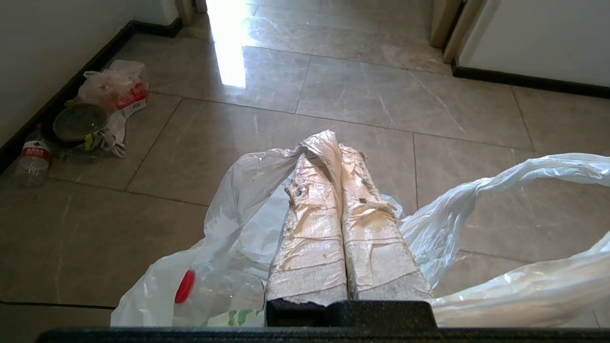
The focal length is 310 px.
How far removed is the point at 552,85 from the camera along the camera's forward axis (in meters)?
1.220

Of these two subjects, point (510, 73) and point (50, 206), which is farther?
point (510, 73)

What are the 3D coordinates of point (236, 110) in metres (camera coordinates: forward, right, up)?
(1.064, -0.238, 0.214)

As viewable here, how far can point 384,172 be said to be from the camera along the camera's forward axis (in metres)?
0.935

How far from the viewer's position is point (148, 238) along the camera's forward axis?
773 millimetres

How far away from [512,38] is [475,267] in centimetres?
86.5

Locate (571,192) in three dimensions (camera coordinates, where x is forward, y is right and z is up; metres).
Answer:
(0.930, 0.807, -0.059)

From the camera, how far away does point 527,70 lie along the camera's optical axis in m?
1.192

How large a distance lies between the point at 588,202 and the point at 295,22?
131.1 cm

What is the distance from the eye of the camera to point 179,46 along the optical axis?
50.47 inches

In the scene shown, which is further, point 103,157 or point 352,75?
point 352,75

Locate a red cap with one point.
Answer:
(184, 286)

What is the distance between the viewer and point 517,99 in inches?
46.71

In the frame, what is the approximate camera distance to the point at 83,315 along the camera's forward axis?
664 mm

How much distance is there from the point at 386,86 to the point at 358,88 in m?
0.113

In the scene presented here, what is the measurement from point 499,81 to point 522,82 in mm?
88

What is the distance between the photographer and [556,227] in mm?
852

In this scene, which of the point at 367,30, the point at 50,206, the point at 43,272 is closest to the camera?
the point at 43,272
